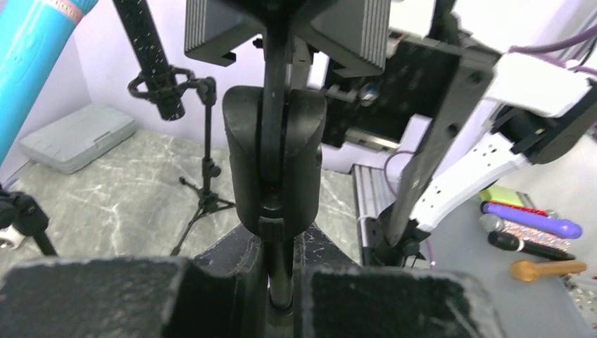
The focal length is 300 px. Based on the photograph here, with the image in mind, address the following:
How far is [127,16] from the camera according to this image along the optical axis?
0.379m

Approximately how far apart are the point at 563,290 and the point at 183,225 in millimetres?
869

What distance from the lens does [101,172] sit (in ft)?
2.133

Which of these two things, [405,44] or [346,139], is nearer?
[405,44]

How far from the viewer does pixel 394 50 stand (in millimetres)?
198

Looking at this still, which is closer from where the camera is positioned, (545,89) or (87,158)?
(545,89)

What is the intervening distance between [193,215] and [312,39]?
606mm

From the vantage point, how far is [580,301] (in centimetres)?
68.8

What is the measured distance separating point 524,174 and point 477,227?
12.40 inches

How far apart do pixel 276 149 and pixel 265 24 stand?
0.029m

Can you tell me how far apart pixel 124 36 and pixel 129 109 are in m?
0.194

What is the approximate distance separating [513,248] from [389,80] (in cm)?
74.1

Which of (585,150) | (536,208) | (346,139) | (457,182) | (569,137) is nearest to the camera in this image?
(346,139)

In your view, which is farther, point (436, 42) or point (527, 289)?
point (527, 289)

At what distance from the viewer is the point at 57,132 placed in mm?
643

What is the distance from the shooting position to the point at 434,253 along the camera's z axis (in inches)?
27.23

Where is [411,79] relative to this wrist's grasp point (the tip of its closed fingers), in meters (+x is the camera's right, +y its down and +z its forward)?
(0.083, -0.079, 0.056)

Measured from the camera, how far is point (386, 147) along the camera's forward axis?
0.827ft

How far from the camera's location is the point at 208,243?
23.11 inches

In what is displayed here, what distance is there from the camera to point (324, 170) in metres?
0.823

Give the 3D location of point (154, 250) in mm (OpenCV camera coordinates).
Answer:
(-262, 145, 553)

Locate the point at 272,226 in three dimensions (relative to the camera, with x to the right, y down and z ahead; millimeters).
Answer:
(-7, 15, 84)

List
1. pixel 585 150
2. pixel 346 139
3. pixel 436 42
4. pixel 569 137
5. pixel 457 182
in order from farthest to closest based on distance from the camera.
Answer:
pixel 585 150 > pixel 457 182 > pixel 569 137 > pixel 346 139 > pixel 436 42

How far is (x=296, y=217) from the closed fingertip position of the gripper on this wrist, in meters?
0.064

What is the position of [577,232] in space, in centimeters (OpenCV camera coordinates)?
(70.2, 15.5, 75.5)

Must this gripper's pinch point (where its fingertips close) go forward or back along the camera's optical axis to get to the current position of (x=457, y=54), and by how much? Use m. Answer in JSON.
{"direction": "forward", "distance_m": 0.039}

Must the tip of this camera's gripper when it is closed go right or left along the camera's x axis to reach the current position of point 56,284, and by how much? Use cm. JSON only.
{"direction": "left", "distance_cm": 2.0}
